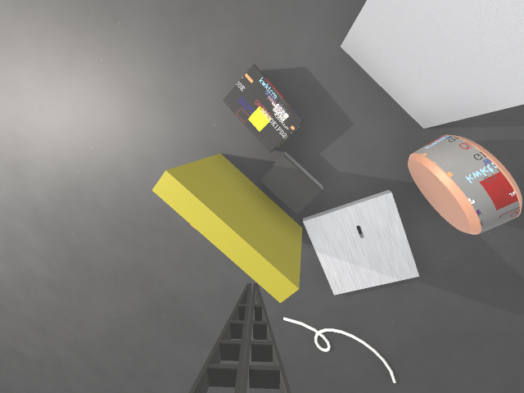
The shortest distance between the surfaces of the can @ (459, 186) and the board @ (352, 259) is 2.5 centimetres.
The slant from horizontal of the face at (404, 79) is 77°.
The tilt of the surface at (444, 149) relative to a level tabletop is 69°.
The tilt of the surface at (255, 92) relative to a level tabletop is 0°.
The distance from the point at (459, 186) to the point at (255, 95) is 18.5 centimetres.
